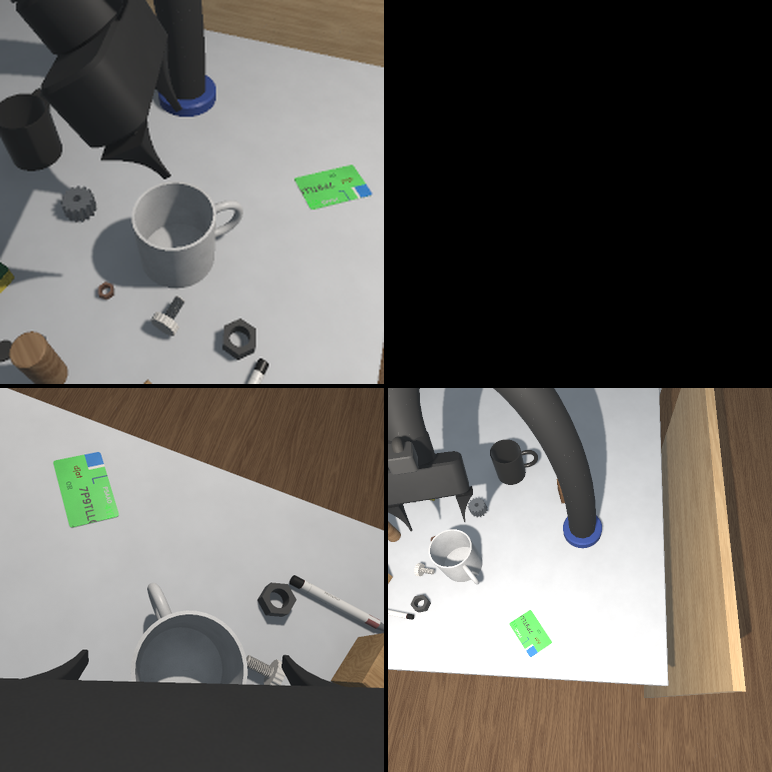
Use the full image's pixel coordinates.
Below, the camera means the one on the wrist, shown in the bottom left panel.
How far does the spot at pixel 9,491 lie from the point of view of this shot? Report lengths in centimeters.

34.0 centimeters

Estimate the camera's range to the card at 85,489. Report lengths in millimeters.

350 millimeters

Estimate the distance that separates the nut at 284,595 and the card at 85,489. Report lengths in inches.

9.8 inches

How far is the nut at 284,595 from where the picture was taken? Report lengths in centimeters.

33.5 centimeters

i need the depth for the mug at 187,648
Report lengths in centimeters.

31.2 centimeters

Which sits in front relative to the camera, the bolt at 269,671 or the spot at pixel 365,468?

The bolt at 269,671

